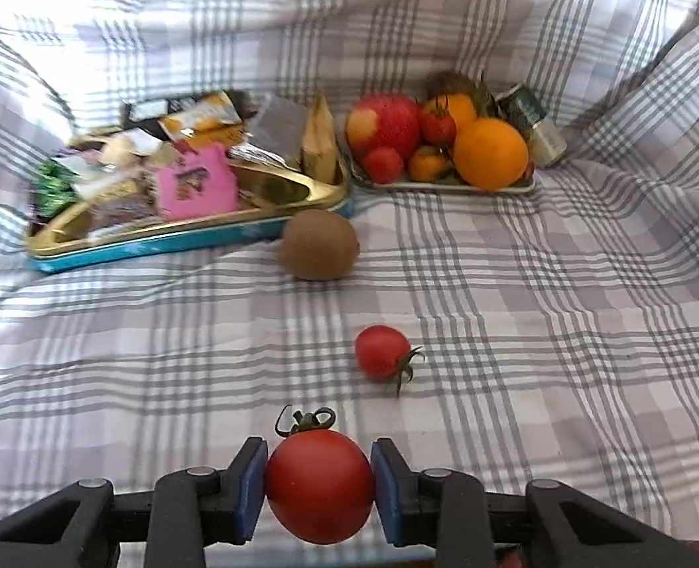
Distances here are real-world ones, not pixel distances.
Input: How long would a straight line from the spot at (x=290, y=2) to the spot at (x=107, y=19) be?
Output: 6.8 inches
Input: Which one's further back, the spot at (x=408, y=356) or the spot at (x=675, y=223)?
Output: the spot at (x=675, y=223)
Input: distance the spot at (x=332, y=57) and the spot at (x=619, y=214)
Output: 13.7 inches
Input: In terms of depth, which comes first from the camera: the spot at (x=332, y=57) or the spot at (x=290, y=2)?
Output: the spot at (x=290, y=2)
